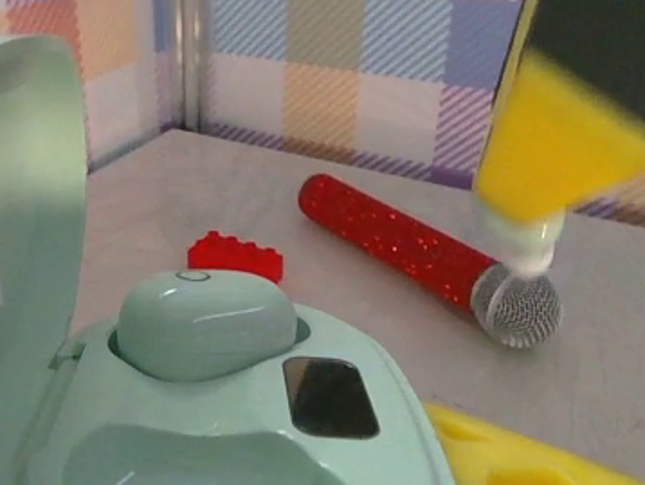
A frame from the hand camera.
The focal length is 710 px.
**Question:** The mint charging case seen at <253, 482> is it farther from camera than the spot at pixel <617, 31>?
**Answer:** Nope.

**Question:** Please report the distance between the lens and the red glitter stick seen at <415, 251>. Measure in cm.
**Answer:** 51.3

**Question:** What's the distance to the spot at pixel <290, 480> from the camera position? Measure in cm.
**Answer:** 6.5

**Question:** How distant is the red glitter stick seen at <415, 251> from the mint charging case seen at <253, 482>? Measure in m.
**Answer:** 0.454

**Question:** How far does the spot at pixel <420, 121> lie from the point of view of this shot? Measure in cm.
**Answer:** 75.6

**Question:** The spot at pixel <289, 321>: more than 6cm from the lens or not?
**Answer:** Yep.

